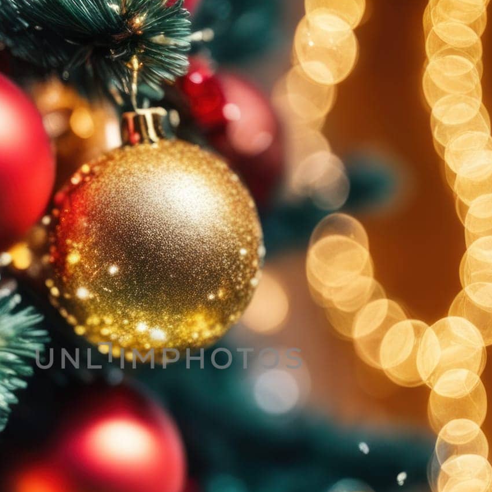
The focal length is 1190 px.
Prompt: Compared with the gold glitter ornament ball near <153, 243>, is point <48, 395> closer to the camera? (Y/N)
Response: N

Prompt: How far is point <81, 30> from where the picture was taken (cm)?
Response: Looks like 33.9cm.

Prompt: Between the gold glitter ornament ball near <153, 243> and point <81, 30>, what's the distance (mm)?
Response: Roughly 64mm in a straight line.

